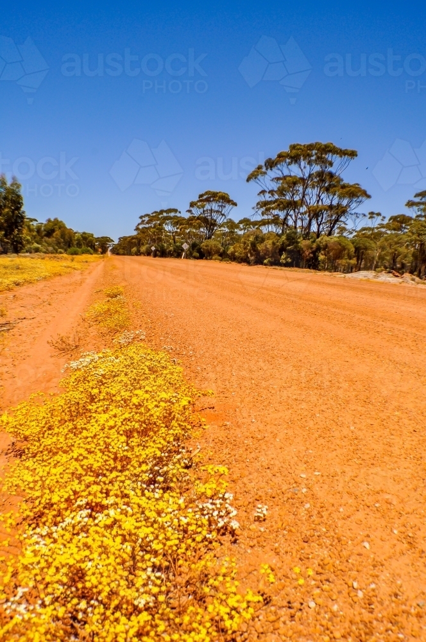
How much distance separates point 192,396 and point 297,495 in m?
2.65

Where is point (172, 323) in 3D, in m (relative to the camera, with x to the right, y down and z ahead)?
(-1.42, 0.08, 10.40)

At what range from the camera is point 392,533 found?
3.02 metres

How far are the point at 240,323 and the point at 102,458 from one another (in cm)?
676

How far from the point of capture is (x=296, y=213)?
41938 mm

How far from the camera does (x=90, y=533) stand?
2982 millimetres

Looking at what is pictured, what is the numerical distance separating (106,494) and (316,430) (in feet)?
10.1

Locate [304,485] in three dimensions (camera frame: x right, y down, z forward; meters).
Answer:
(1.12, 2.01, 3.65)

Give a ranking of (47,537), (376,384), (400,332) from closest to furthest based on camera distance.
(47,537), (376,384), (400,332)

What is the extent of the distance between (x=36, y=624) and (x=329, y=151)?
142ft

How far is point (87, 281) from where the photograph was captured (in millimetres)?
22953

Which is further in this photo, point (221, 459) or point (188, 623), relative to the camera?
point (221, 459)

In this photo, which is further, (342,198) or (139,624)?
(342,198)

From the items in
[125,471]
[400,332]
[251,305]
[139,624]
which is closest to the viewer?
[139,624]

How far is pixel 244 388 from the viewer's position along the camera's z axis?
19.5 feet

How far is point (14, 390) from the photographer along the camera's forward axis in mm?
6418

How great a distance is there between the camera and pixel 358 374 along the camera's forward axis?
20.4ft

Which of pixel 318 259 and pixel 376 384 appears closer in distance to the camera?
pixel 376 384

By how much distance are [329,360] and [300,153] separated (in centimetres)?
3745

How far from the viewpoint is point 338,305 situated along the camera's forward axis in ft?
39.8

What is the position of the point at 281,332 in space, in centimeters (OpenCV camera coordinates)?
(204, 35, 891)

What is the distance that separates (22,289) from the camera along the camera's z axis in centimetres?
1792

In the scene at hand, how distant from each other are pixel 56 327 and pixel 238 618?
1035cm
